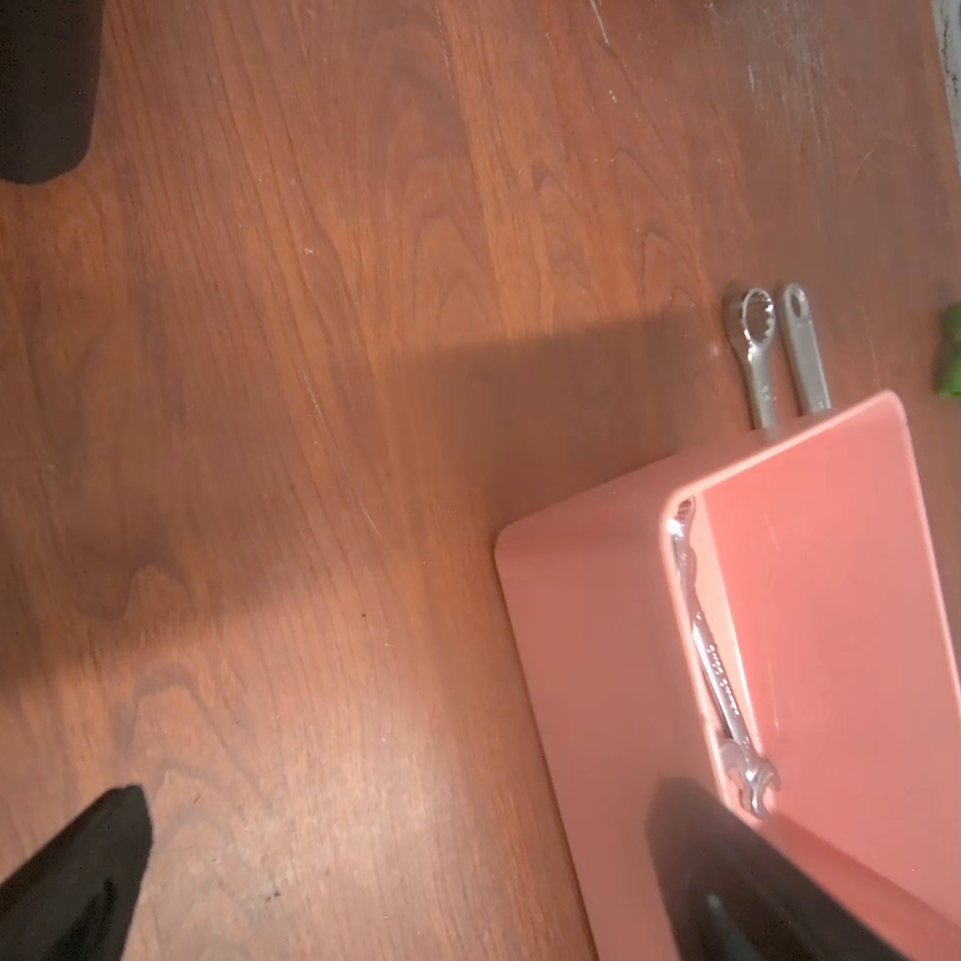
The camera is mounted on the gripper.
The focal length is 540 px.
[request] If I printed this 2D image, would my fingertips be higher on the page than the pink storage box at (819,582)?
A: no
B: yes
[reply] A: no
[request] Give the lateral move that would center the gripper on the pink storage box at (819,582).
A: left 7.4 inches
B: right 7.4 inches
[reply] B: right 7.4 inches
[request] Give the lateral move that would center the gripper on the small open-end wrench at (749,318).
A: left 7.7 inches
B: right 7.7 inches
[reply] B: right 7.7 inches
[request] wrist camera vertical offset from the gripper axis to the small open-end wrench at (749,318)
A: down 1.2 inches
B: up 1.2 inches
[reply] B: up 1.2 inches
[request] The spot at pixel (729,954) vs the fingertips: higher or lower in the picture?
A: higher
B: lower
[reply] B: lower
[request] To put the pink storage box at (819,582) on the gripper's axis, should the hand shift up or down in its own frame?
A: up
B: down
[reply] B: down
